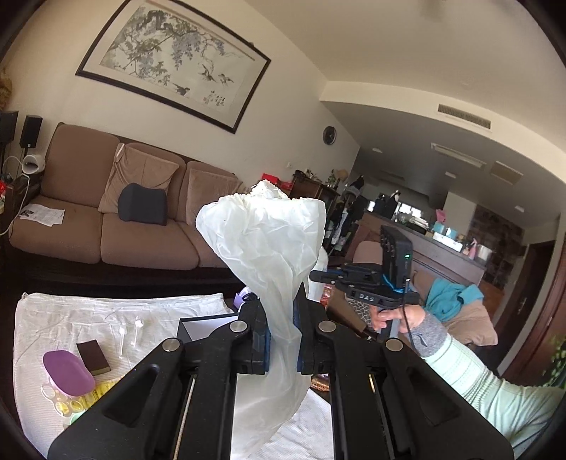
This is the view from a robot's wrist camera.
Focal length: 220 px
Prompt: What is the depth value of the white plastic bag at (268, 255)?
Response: 0.09 m

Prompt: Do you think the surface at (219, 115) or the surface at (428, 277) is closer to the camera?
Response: the surface at (428, 277)

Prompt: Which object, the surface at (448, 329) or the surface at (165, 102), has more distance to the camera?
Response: the surface at (165, 102)

